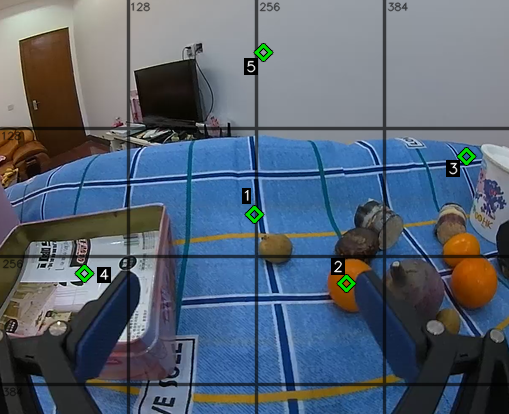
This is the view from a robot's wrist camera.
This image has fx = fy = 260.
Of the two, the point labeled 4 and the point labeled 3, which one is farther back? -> The point labeled 3.
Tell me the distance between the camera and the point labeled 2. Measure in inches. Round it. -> 7 inches.
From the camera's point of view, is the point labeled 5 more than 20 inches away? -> Yes.
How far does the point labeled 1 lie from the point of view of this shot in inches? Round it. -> 11 inches.
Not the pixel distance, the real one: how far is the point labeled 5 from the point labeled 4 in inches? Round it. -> 55 inches.
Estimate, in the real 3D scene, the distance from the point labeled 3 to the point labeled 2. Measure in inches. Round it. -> 13 inches.
